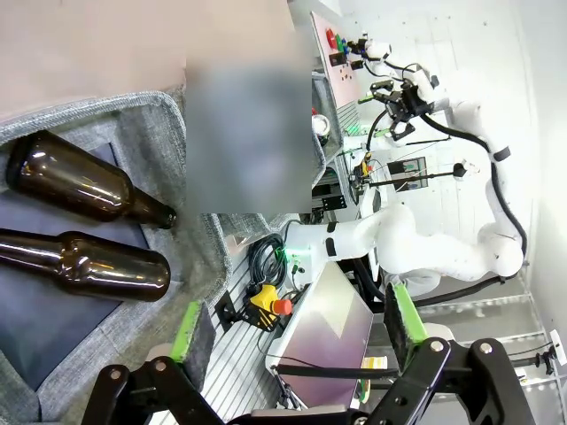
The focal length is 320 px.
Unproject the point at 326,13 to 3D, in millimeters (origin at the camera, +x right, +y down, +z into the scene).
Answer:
(344, -1634, 2206)

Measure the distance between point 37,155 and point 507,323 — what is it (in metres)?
3.868

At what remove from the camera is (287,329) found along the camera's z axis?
85.5 centimetres

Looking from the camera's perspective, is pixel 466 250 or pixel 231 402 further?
pixel 466 250

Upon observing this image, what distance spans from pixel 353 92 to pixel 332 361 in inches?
78.46

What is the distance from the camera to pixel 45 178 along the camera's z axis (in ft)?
0.634

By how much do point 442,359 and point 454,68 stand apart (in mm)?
3420

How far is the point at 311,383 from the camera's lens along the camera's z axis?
0.818 metres

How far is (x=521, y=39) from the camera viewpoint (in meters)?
2.158

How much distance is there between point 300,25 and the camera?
228.6 centimetres

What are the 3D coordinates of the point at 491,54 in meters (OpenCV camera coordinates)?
(2.047, -1.606, 2.402)

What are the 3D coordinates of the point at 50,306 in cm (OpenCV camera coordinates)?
(-20.5, 7.9, 22.2)

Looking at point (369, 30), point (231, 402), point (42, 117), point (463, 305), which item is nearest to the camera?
point (42, 117)

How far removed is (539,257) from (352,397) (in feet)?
10.963

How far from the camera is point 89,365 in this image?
246mm

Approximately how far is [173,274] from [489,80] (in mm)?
3407

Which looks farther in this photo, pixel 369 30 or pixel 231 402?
pixel 369 30

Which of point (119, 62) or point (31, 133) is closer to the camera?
point (31, 133)

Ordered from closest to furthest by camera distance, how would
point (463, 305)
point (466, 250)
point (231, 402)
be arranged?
1. point (231, 402)
2. point (466, 250)
3. point (463, 305)

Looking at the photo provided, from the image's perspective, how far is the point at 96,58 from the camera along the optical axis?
0.284 meters

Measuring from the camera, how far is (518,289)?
3095 millimetres

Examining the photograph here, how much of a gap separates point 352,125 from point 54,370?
2.474 meters

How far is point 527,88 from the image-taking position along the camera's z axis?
7.781 feet
